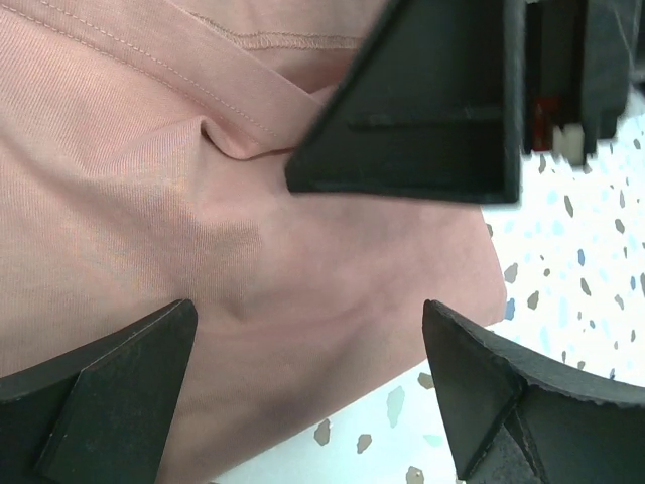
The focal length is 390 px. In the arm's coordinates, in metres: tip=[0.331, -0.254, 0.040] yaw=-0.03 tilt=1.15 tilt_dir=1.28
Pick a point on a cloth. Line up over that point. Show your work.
Cloth: pixel (152, 182)
Spot straight below the gripper: (283, 313)
Offset right in the image ~ -0.057 m
Offset up in the image ~ 0.040 m
Image right, in the arm's axes = (cos(yaw), sin(yaw)) = (cos(-0.03), sin(-0.03)) = (1.000, -0.030)
Image up, in the arm's axes = (-sin(yaw), cos(yaw)) = (0.030, 1.000)
Move = offset right * image right + offset up * image up = -0.057 * (1.000, -0.030) + 0.040 * (0.030, 1.000) = (-0.056, 0.042) m
Target = tip + move = (0.331, -0.254) + (-0.056, 0.042) = (0.275, -0.212) m
Length of the move = sqrt((-0.056)**2 + 0.042**2) = 0.070 m
Lined up before moving (within 0.02 m)? 0.070 >= 0.02, so no
